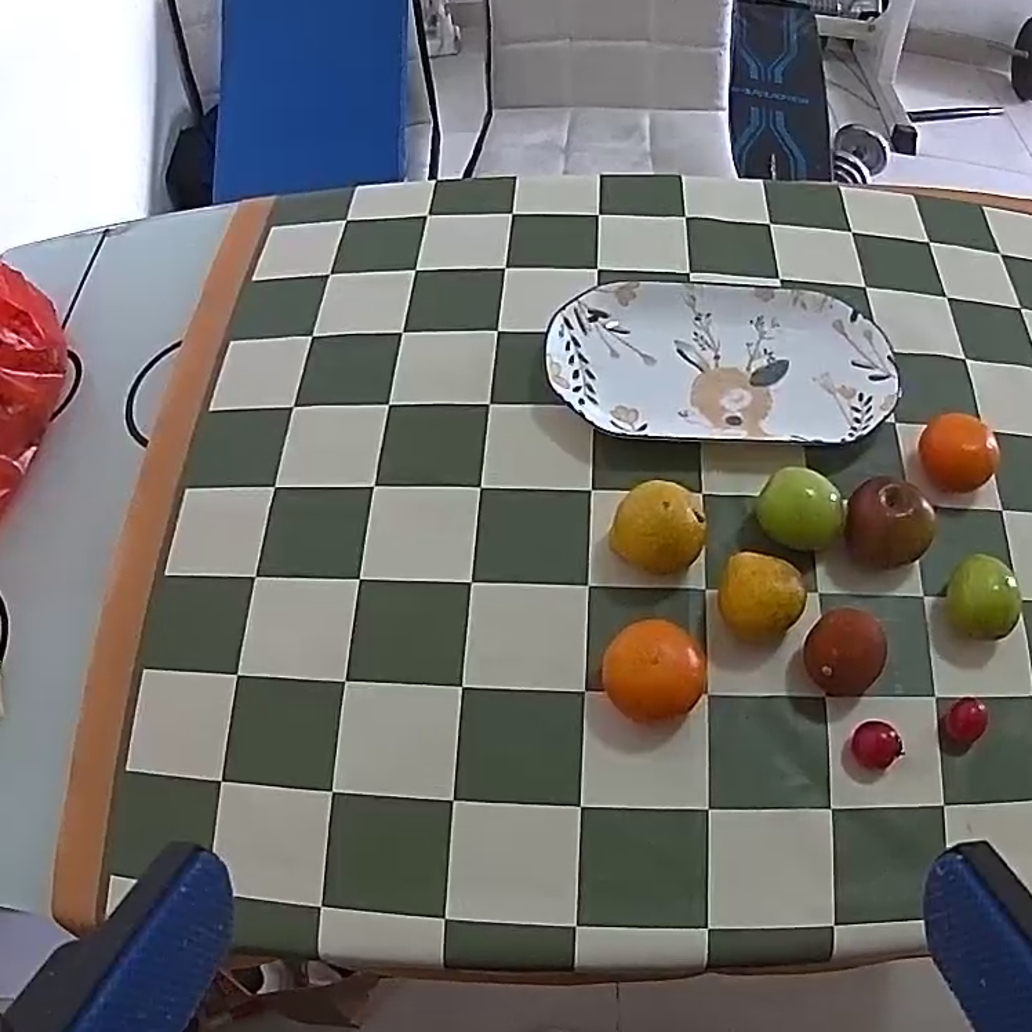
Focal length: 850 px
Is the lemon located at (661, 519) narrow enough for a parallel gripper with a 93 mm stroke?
yes
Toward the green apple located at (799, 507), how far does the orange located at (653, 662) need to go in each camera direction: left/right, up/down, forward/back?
101 mm right; 98 mm up; 38 mm forward
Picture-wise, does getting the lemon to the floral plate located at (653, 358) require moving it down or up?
up
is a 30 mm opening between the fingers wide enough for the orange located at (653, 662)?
no
